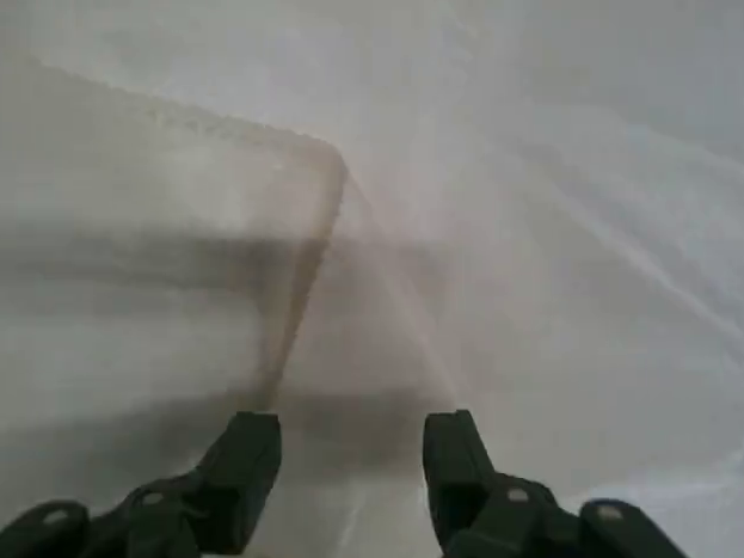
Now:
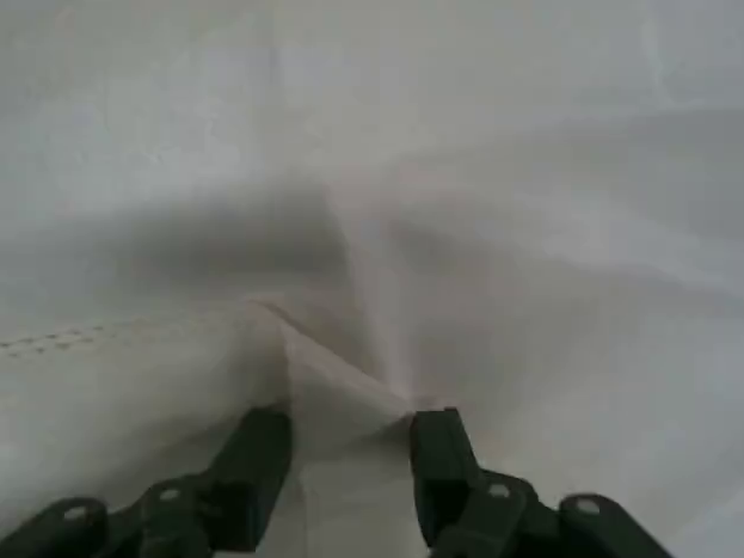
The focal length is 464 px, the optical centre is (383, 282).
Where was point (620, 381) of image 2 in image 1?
[605, 343]
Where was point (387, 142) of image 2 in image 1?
[520, 90]
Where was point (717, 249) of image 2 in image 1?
[699, 273]
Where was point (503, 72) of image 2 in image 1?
[608, 79]
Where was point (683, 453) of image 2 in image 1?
[628, 423]
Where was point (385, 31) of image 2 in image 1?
[546, 15]
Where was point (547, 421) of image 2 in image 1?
[548, 349]
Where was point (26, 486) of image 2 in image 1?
[182, 223]
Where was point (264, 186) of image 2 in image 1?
[432, 81]
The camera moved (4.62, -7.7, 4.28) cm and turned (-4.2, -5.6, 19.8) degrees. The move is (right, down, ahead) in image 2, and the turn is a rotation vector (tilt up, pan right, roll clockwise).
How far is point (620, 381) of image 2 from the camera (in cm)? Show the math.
Match in image 1: (605, 343)
Lens distortion: small
Corrected for the turn = (605, 343) rotated by (4.2, 5.6, -19.8) degrees = (665, 221)
Shift in y = 221 - 381 = -160 px
Pixels from centre = 221 - 282 = -61 px
Depth = (focal length * move down - pixels from centre * move ahead) / shift = (464 * (-7.7) - (-61) * 4.28) / (-160) = (-3572.8 - (-261.08)) / (-160) = -3311.72 / (-160) = 20.7 cm
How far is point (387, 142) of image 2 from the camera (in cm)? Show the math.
Match in image 1: (520, 90)
Lens distortion: small
Corrected for the turn = (520, 90) rotated by (4.2, 5.6, -19.8) degrees = (491, -3)
Shift in y = -3 - 142 = -145 px
Pixels from centre = -3 - 282 = -285 px
Depth = (focal length * move down - pixels from centre * move ahead) / shift = (464 * (-7.7) - (-285) * 4.28) / (-145) = (-3572.8 - (-1219.8)) / (-145) = -2353 / (-145) = 16.2 cm
